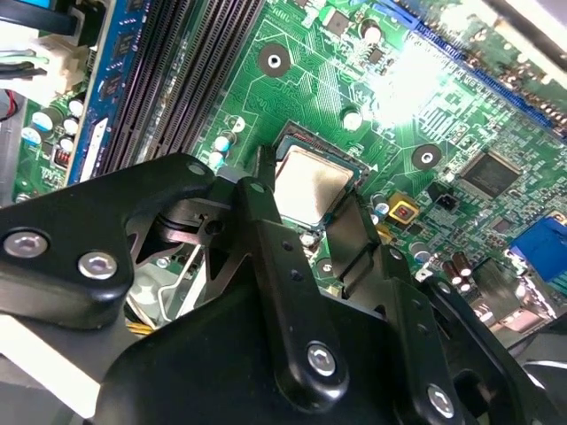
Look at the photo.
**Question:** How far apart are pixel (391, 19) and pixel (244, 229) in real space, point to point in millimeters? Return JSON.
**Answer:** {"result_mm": 90}

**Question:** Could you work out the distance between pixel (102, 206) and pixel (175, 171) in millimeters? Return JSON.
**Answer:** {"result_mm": 28}

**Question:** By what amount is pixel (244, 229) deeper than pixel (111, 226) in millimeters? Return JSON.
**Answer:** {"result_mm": 24}

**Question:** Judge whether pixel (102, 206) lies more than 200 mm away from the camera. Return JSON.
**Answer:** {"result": false}

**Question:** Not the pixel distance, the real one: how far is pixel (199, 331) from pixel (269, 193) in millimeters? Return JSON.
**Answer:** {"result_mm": 57}

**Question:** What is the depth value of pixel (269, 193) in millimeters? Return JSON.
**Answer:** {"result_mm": 113}

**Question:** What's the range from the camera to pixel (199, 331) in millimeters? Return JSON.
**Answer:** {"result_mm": 65}

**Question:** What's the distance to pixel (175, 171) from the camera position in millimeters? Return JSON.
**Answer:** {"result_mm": 101}

